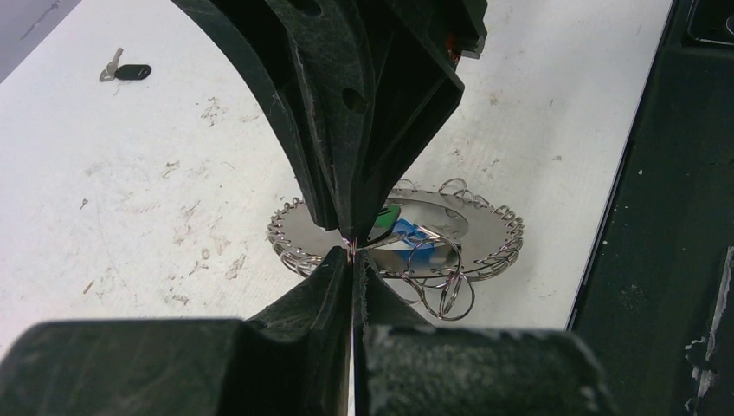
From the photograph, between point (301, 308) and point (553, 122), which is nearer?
point (301, 308)

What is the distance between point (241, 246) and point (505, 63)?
0.871 ft

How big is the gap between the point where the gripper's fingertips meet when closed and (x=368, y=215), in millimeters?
17

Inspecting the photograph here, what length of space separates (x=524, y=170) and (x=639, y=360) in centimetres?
13.5

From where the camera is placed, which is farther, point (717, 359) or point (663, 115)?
point (663, 115)

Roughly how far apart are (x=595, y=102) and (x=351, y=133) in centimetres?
24.9

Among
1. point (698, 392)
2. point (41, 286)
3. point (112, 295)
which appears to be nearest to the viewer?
point (698, 392)

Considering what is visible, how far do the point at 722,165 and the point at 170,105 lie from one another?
1.538 ft

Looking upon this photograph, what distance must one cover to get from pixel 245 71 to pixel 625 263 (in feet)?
0.790

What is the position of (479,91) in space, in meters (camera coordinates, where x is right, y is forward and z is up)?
(0.094, 0.308, 0.100)

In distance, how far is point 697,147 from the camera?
0.247 m

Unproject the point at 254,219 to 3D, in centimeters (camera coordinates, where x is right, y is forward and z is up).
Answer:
(-9.1, 30.7, -0.6)

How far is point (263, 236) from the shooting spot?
0.978 feet

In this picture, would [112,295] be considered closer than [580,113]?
No

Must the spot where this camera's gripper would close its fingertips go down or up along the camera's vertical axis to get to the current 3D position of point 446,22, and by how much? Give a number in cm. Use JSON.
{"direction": "up", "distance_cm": 7.9}

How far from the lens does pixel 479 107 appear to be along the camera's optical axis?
301 millimetres

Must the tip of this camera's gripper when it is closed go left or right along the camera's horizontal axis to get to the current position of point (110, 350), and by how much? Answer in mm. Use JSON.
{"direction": "left", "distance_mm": 17}

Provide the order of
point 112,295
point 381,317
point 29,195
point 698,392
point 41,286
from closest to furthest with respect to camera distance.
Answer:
1. point 381,317
2. point 698,392
3. point 112,295
4. point 41,286
5. point 29,195

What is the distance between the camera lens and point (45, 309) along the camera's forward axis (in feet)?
1.044

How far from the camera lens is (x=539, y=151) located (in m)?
0.274

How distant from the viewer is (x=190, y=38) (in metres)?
0.431

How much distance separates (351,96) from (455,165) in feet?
0.639

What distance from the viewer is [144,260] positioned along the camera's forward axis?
1.035ft

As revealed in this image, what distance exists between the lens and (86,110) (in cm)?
42.1

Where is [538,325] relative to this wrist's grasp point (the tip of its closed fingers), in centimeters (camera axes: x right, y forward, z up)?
(11.1, 7.7, -5.2)

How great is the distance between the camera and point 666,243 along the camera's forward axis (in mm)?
229

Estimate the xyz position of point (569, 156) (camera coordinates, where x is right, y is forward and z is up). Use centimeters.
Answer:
(14.7, 26.6, 4.0)
